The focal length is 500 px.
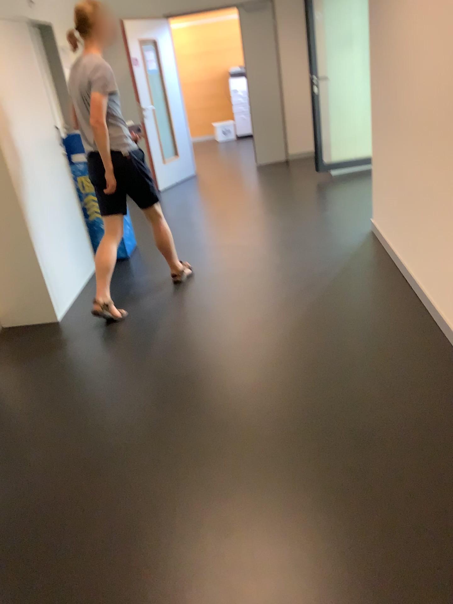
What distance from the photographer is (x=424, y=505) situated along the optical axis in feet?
5.56

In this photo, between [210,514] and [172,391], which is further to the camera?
[172,391]

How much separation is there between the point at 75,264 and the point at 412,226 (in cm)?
243

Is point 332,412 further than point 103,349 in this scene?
No

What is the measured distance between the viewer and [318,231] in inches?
165

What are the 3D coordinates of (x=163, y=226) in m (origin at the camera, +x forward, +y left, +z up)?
(3.46, 0.45, 0.51)

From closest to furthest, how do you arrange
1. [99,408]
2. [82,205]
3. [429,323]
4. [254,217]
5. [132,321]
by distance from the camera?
[99,408] < [429,323] < [132,321] < [82,205] < [254,217]

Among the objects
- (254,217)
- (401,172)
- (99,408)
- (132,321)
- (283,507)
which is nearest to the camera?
(283,507)

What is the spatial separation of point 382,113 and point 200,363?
207 centimetres

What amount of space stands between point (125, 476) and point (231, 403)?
0.58 m

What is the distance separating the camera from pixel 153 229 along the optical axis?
11.3 ft

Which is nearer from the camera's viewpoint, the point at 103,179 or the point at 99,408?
the point at 99,408

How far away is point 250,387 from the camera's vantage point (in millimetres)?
2430

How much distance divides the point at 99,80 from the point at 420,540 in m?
2.84

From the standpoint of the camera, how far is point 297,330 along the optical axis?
2.84 metres

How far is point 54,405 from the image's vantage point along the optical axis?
2535 millimetres

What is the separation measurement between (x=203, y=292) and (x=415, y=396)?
1.69 meters

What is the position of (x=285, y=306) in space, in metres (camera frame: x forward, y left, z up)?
(3.11, -0.36, -0.04)

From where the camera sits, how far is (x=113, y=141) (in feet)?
9.97

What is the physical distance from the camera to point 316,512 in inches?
68.2

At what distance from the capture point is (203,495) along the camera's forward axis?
1874 mm

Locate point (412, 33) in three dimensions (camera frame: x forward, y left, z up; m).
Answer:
(2.51, -0.93, 1.33)

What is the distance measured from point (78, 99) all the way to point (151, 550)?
2524mm
